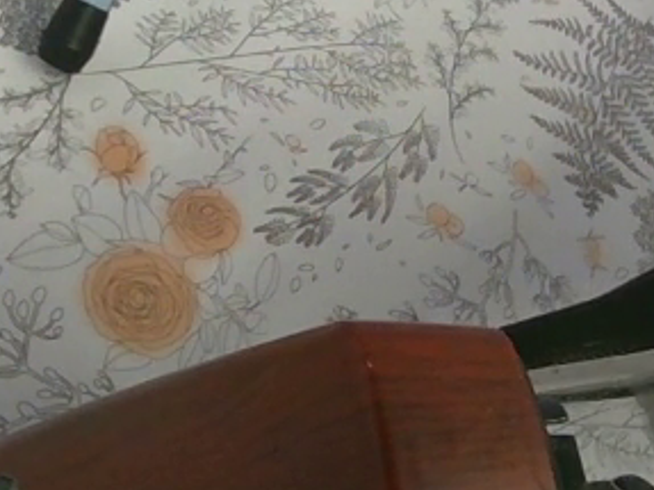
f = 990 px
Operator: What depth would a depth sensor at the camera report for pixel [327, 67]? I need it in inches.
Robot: Around 16.4 inches.
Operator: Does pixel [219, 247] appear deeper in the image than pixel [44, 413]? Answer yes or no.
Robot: Yes.
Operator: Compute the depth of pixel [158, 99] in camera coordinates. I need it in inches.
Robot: 14.5 inches.
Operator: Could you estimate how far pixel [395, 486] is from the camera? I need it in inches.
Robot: 4.3 inches.
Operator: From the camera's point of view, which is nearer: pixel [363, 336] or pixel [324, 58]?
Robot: I'd say pixel [363, 336].
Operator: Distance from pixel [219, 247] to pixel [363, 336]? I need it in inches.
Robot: Approximately 9.4 inches.
